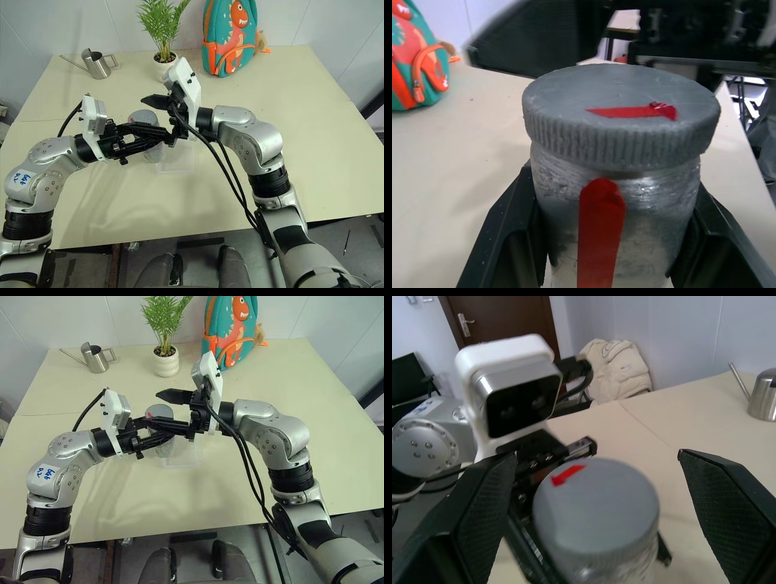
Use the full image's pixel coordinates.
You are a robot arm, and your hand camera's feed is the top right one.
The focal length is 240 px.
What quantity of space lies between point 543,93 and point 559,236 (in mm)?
38

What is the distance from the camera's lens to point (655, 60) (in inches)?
4.43

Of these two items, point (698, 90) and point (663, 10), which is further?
point (663, 10)

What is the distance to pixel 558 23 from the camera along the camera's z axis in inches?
3.53

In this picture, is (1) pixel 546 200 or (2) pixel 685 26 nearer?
(1) pixel 546 200

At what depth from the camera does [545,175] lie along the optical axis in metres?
0.058

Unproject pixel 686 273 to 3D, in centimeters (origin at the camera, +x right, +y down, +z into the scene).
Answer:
(2.8, 3.5, 6.4)

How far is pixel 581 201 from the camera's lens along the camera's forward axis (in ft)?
0.179

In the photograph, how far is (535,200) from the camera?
64 millimetres

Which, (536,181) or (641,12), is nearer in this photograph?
(536,181)

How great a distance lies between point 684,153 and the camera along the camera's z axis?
2.07 inches

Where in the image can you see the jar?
(614, 198)

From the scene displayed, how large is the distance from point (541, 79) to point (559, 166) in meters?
0.028

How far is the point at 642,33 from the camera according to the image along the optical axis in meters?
0.114

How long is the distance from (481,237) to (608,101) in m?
0.045

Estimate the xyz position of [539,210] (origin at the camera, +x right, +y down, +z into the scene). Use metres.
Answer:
(-0.012, 0.018, 0.065)

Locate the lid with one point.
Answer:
(620,114)

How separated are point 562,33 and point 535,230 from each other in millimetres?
74

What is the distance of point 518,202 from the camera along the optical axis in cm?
6.3
